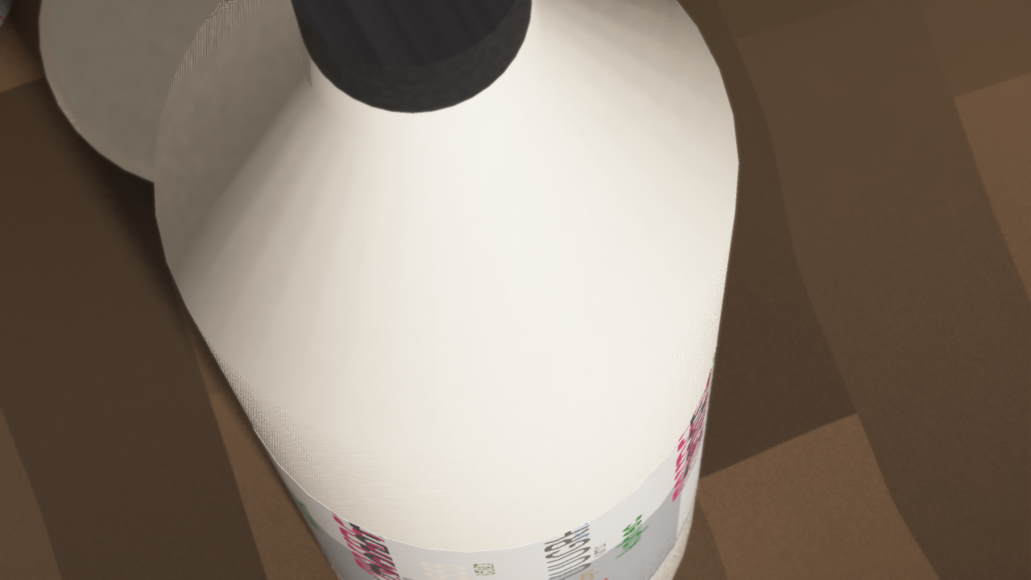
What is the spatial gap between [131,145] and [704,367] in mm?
229

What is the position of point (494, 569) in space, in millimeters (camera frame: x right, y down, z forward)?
(-4, 50, 475)

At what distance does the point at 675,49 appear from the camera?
15.18 inches

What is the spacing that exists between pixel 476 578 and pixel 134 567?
15.8 cm

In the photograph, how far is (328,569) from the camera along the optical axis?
0.61m

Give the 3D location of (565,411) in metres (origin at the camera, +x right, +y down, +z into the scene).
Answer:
(0.007, 0.018, 0.383)

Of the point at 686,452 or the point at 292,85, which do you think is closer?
the point at 292,85

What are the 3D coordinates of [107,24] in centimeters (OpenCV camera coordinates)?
(-10.0, -6.5, 64.6)

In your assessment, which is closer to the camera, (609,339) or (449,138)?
(449,138)

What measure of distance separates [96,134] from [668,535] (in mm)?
176

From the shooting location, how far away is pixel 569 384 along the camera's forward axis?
0.38 metres

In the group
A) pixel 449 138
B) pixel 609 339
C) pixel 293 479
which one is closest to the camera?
pixel 449 138

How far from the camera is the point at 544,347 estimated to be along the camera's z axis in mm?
372

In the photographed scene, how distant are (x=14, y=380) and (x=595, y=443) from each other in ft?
0.86

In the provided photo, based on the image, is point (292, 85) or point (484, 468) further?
point (484, 468)

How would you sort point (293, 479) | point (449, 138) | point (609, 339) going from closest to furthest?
point (449, 138) → point (609, 339) → point (293, 479)

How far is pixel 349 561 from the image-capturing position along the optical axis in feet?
1.69

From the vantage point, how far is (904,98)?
2.110ft

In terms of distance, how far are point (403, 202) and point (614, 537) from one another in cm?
15.3

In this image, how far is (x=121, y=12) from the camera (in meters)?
0.65

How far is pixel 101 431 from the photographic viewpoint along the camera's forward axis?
0.63m

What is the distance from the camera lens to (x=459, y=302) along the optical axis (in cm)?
36.2

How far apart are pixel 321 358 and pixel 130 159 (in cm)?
25.5
